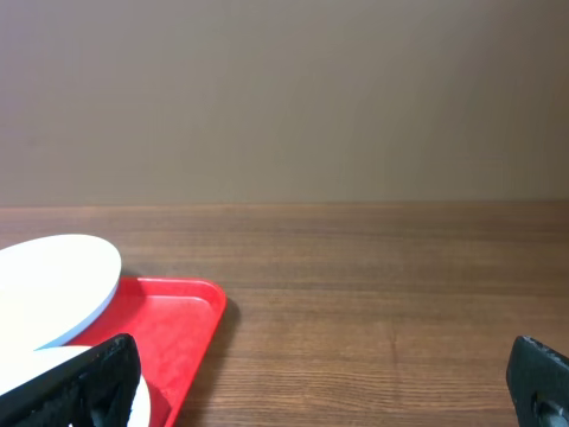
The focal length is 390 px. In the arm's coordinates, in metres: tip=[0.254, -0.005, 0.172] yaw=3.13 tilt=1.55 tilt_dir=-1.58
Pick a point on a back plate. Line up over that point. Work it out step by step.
Back plate: at (19, 295)
Going straight down, the gripper lands: below the image
Offset right in the image ≈ -0.323 m
Offset up in the image ≈ 0.249 m
Image right, in the arm's axes = (cos(yaw), sin(yaw)) = (cos(3.13), sin(3.13)) = (-1.000, 0.012)
Image up, in the arm's axes = (-sin(yaw), cos(yaw)) = (-0.012, -1.000)
Move = offset right · image right + offset up · image up = -0.323 · (-1.000, 0.012) + 0.249 · (-0.012, -1.000) = (0.320, -0.253) m
Target = tip + move = (0.254, -0.005) + (0.320, -0.253) = (0.574, -0.258) m
Length of the move = √(0.320² + (-0.253)²) = 0.408 m
Lined up before moving (within 0.02 m)? 0.408 ≥ 0.02, so no
